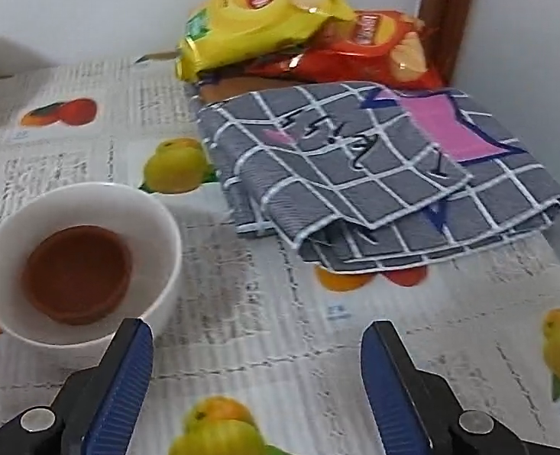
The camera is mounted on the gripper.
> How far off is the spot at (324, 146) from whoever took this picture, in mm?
Approx. 370 millimetres
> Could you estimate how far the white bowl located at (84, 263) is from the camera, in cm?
Approx. 26 centimetres
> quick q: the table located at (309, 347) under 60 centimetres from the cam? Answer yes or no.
Yes
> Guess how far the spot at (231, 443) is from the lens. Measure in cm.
Approx. 24 centimetres
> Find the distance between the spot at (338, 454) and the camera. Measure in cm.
Approx. 24 centimetres
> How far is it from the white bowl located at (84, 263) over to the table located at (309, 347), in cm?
Approx. 15 centimetres
